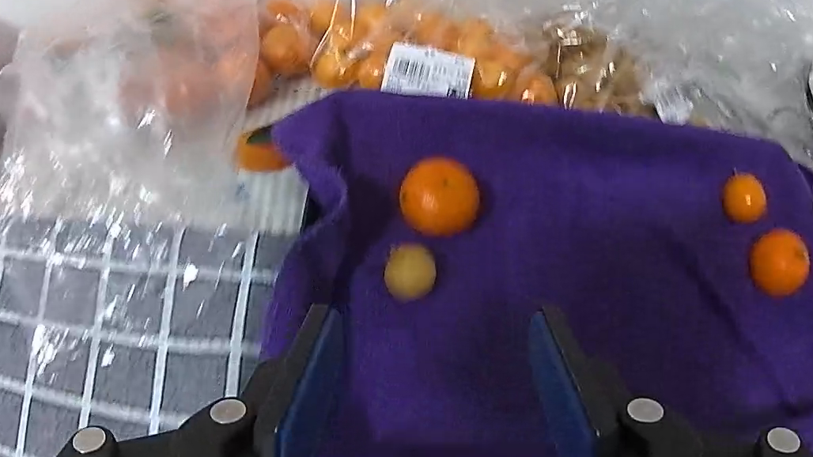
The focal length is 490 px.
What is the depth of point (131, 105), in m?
0.236
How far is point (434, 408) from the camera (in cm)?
20.5
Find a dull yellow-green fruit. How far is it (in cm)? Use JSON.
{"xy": [410, 267], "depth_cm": 22.7}
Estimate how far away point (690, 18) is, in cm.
32.6
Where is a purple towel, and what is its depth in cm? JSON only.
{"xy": [603, 220], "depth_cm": 28.0}
